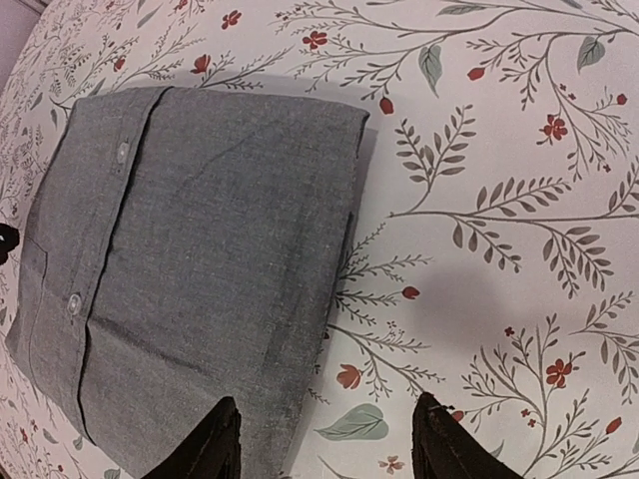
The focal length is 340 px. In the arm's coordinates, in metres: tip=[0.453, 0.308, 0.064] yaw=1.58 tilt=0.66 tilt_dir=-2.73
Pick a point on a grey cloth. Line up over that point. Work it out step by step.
Grey cloth: pixel (187, 229)
Spot straight below the gripper: (361, 371)
Gap right in the image ≈ -0.072 m
Gap up in the image ≈ 0.067 m
Image right, in the arm's axes = (cos(yaw), sin(yaw)) = (cos(1.58), sin(1.58)) = (-0.009, 1.000)
Image up, in the arm's axes = (-sin(yaw), cos(yaw)) = (-1.000, -0.009)
Move = gap right × image right + gap up × image up = -0.072 × (-0.009, 1.000) + 0.067 × (-1.000, -0.009) = (-0.066, -0.073) m
Target = tip + move = (0.453, 0.308) + (-0.066, -0.073) = (0.387, 0.235) m
Distance to move = √((-0.066)² + (-0.073)²) = 0.098 m
Lined up before moving (within 0.02 m)? 0.098 ≥ 0.02, so no
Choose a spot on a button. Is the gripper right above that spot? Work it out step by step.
Button: pixel (74, 304)
Spot straight below the gripper: (361, 371)
Gap right in the image ≈ -0.154 m
Gap up in the image ≈ 0.028 m
Image right, in the arm's axes = (cos(yaw), sin(yaw)) = (cos(1.58), sin(1.58)) = (-0.009, 1.000)
Image up, in the arm's axes = (-sin(yaw), cos(yaw)) = (-1.000, -0.009)
Move = gap right × image right + gap up × image up = -0.154 × (-0.009, 1.000) + 0.028 × (-1.000, -0.009) = (-0.027, -0.154) m
Target = tip + move = (0.453, 0.308) + (-0.027, -0.154) = (0.426, 0.154) m
Distance to move = √((-0.027)² + (-0.154)²) = 0.156 m
Lined up (within 0.02 m)? 0.156 ≥ 0.02, so no
